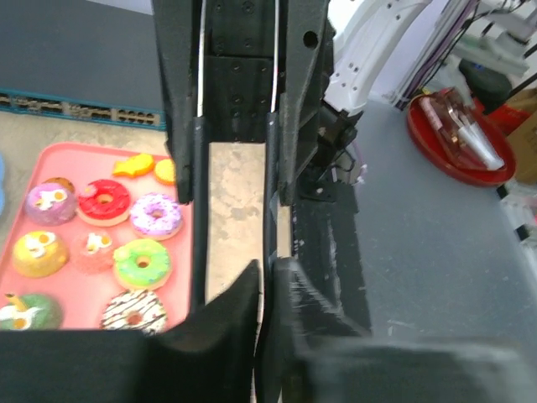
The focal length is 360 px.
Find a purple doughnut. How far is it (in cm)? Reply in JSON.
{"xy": [58, 214], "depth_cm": 44.8}
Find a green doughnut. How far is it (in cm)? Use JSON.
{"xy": [142, 259], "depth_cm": 45.2}
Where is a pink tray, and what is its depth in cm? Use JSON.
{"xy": [80, 163], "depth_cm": 52.4}
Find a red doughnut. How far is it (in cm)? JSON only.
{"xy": [102, 197], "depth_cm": 48.0}
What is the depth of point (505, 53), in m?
1.300
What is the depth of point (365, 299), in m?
0.546
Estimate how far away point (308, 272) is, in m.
0.543
